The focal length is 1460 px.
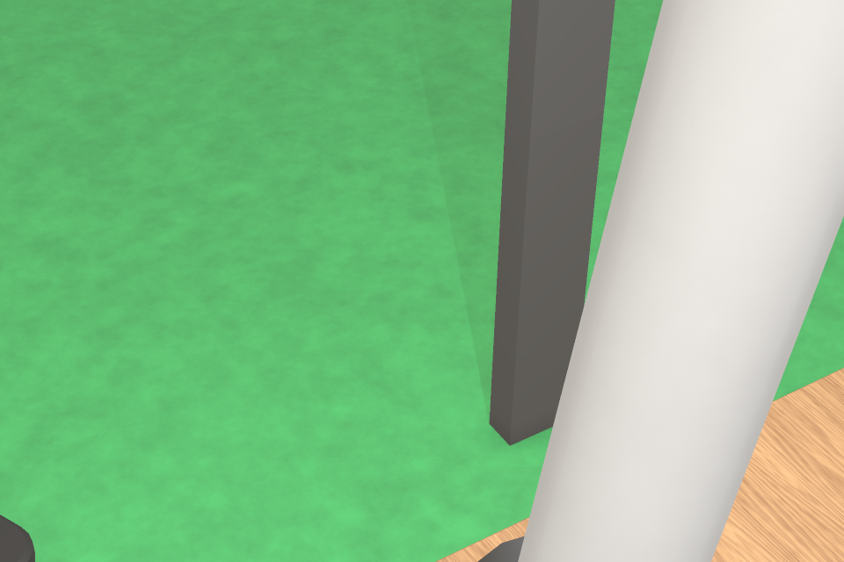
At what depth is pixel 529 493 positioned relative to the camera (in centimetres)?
218.9

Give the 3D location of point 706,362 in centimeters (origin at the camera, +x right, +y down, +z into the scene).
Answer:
(10.2, 2.9, 52.0)

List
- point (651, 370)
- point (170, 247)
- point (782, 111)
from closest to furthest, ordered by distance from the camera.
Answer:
1. point (782, 111)
2. point (651, 370)
3. point (170, 247)

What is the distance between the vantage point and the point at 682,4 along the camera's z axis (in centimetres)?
46.0

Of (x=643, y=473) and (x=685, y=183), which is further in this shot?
(x=643, y=473)

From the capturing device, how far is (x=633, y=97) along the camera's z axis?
308.4cm

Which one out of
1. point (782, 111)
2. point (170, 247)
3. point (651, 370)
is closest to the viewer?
point (782, 111)

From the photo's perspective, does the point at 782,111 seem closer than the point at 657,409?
Yes

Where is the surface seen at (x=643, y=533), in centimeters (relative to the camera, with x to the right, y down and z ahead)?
(8.8, 10.0, 57.7)

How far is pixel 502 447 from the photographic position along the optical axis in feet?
7.429

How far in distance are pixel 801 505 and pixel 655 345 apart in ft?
1.953

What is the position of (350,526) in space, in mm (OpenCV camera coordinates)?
(-105, 360, 2134)

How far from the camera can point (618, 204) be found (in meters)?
0.519

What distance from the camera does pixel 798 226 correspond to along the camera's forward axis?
48.6 cm

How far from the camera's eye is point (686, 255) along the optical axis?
49.6 cm

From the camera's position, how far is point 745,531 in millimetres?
1046

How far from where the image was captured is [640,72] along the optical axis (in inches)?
124.57

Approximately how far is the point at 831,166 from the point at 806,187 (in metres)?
0.010

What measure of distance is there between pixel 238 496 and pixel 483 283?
0.644m

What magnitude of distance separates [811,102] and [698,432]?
0.144 m

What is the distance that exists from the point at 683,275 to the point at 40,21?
3.034 meters

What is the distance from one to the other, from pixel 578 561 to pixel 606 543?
1.9 cm

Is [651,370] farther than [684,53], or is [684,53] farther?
[651,370]
